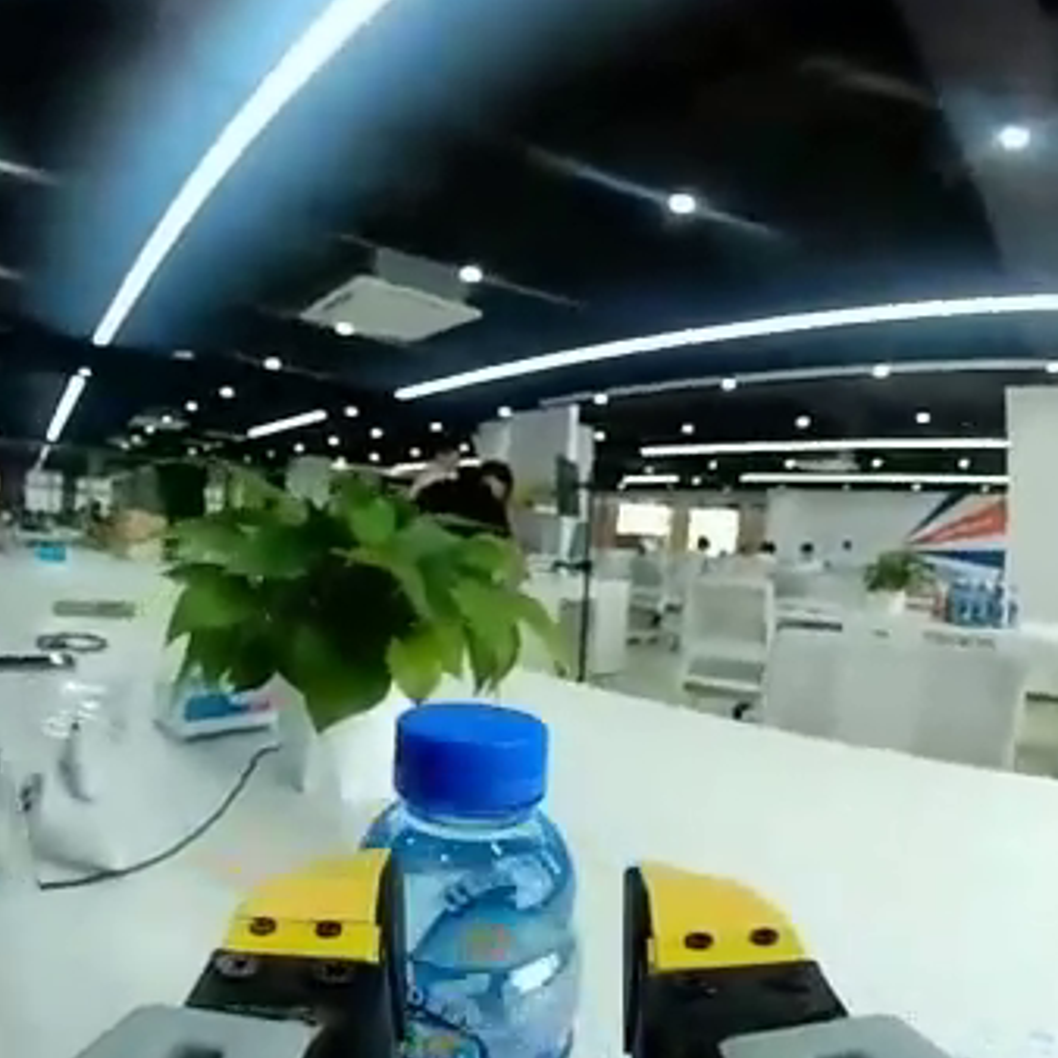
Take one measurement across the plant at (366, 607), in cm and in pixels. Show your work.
Real size ≈ 19.5 cm
Opposite edges: (366, 483), (366, 708)
Size in the image = 708 - 483 = 225 px
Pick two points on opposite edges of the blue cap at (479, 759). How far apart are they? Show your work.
Real size ≈ 3.7 cm
Opposite edges: (395, 759), (546, 759)
Size in the image = 546 - 395 = 151 px
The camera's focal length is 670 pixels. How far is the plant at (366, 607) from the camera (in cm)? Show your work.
Distance = focal length * real size / size in the image = 670 * 19.5 / 225 = 58.1 cm
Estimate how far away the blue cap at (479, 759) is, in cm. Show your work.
Distance = focal length * real size / size in the image = 670 * 3.7 / 151 = 16.4 cm
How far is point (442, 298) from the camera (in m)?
3.92
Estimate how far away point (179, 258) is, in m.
3.55
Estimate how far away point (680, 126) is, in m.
2.39
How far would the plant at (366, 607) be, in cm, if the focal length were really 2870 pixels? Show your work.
Distance = focal length * real size / size in the image = 2870 * 19.5 / 225 = 248.7 cm
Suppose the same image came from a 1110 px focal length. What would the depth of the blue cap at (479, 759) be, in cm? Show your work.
Distance = focal length * real size / size in the image = 1110 * 3.7 / 151 = 27.2 cm
